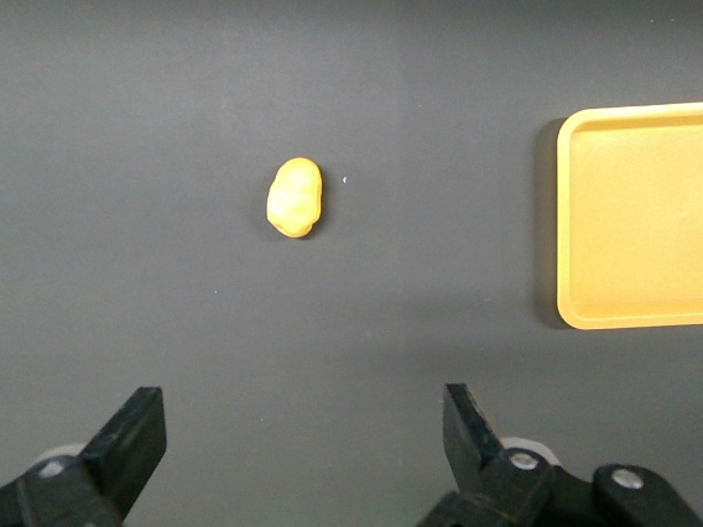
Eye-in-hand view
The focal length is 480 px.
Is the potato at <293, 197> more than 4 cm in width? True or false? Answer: true
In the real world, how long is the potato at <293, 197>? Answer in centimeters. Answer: 9.2 cm
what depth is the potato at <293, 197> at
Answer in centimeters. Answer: 54.2 cm
